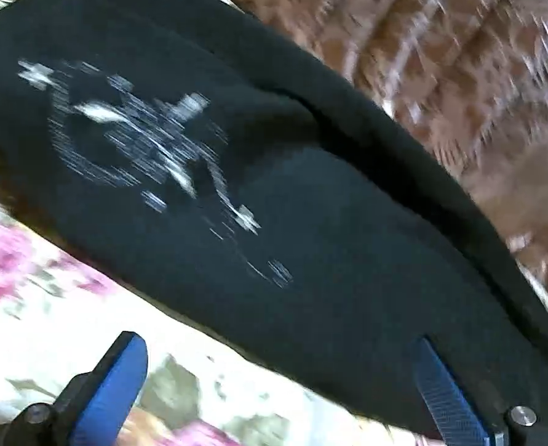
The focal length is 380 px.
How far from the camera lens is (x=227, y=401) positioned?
0.138 m

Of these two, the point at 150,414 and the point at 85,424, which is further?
the point at 150,414

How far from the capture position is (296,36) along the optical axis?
480 millimetres

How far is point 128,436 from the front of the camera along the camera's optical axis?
106mm

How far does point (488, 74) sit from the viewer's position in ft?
1.382

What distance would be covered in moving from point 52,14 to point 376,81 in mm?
429

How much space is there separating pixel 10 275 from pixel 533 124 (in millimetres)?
588

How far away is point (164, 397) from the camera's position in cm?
12.4

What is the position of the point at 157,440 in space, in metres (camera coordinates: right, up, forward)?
(-0.041, -0.075, 0.111)

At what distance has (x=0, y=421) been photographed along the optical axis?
0.269ft

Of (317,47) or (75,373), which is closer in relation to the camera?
(75,373)

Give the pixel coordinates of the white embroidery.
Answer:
(155,158)

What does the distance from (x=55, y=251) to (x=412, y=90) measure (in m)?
0.504

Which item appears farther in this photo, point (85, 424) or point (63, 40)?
point (63, 40)

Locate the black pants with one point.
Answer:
(333,269)

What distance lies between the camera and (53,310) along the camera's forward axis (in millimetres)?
117

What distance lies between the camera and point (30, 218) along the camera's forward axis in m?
0.131

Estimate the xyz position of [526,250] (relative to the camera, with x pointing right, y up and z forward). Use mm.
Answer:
(469, -49, 590)

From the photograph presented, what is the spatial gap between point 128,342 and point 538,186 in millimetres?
570
